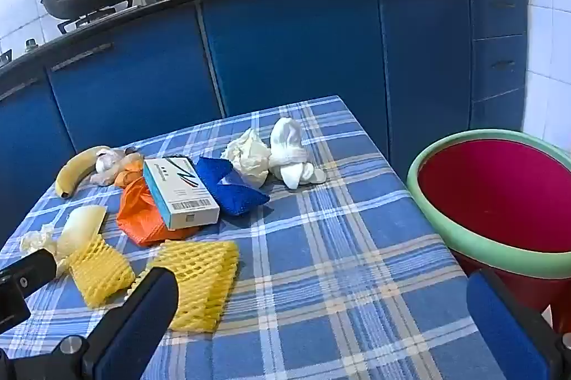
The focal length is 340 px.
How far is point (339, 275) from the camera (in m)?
0.25
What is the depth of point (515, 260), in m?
0.25
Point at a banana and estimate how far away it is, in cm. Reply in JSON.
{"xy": [82, 163], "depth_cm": 47.1}
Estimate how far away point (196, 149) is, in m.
0.48
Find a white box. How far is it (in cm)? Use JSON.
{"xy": [183, 201], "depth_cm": 29.0}
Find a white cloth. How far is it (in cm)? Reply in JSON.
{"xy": [289, 161], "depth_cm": 35.1}
